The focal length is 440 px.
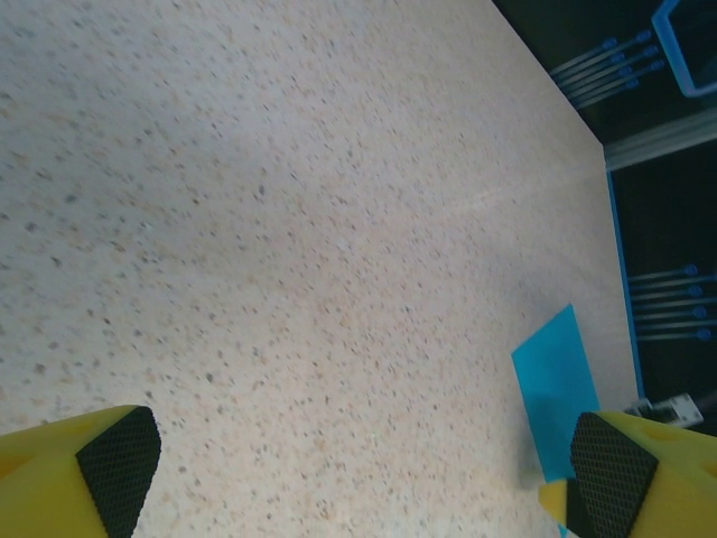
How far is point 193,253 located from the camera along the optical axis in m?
0.21

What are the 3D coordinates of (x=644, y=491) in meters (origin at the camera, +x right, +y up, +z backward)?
(0.047, -0.036, -0.070)

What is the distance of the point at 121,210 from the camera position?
0.19 metres

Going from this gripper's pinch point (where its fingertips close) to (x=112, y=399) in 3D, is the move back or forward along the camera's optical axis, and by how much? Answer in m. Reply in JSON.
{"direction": "forward", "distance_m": 0.081}

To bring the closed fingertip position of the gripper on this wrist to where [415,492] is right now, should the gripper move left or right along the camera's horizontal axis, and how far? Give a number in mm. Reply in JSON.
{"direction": "right", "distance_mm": 36}

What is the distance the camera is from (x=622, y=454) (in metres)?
0.08

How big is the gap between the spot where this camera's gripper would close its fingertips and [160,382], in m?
0.13

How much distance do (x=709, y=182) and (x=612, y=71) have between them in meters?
0.27

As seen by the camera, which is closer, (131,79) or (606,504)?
(606,504)

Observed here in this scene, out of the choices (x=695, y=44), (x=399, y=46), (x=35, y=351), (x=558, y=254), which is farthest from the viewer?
(x=695, y=44)

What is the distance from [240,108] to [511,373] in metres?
0.33

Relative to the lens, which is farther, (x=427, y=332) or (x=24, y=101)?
(x=427, y=332)

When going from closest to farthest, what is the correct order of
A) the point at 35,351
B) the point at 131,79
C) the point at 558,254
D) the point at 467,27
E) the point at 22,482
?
the point at 22,482 → the point at 35,351 → the point at 131,79 → the point at 467,27 → the point at 558,254

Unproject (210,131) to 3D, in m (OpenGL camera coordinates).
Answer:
(-0.079, 0.073, -0.231)

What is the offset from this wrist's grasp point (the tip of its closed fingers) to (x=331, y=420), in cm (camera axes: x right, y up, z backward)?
(-1.7, -5.3, -15.7)

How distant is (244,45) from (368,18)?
14.4 cm

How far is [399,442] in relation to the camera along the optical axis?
11.25 inches

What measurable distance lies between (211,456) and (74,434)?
136mm

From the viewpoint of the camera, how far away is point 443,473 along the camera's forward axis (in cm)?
31.1

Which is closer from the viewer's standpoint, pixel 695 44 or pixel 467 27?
pixel 467 27

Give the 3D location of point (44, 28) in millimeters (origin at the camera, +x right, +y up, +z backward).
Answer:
(-133, 102, -183)

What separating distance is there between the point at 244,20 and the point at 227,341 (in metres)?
0.19

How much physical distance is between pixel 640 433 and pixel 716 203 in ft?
2.90

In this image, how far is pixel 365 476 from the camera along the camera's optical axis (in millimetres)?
260

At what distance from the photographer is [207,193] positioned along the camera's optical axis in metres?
0.22

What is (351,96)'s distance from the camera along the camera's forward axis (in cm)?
32.2

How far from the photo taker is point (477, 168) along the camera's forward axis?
17.50 inches
